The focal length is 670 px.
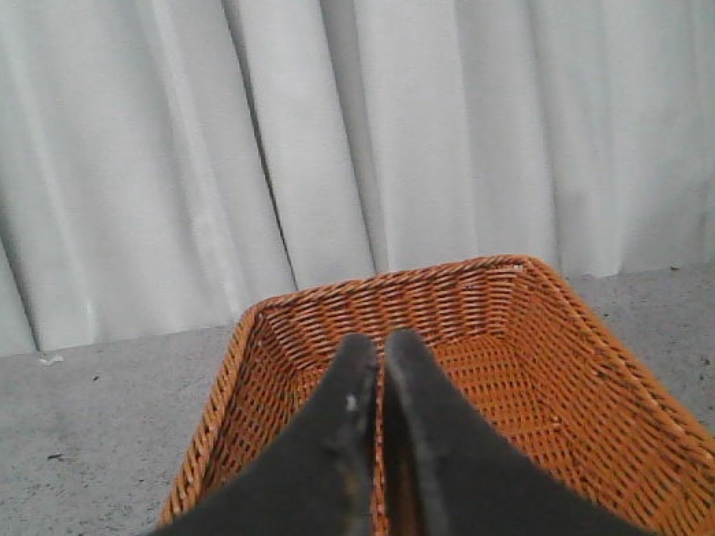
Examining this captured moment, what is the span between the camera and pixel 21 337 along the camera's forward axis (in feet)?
2.39

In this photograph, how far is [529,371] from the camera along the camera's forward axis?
480 mm

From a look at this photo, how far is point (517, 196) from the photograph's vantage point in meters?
0.66

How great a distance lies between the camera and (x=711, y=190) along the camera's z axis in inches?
24.55

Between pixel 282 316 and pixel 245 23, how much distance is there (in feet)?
0.89

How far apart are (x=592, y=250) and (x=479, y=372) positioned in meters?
0.25

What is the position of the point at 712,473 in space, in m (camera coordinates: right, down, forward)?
(0.144, 0.083, 0.278)

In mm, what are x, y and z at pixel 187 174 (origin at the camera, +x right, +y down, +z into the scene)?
(-168, -93, 670)

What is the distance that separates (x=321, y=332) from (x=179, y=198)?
0.23 m

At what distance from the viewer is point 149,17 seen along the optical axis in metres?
0.62

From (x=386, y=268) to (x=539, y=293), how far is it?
226mm

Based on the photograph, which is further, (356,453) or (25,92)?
(25,92)

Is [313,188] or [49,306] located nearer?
[313,188]

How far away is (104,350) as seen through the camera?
704 mm

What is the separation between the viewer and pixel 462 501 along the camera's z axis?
0.07 metres

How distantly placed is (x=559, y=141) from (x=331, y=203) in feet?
0.77

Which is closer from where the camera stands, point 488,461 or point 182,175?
point 488,461

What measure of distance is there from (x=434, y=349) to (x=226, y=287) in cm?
25.5

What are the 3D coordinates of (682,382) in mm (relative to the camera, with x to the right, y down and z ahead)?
(223, 78, 467)

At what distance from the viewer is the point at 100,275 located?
702 millimetres

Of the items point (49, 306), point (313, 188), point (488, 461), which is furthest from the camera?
point (49, 306)

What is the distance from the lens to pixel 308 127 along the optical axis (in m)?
0.63

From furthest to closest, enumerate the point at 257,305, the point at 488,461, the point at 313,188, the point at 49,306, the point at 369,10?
the point at 49,306
the point at 313,188
the point at 369,10
the point at 257,305
the point at 488,461
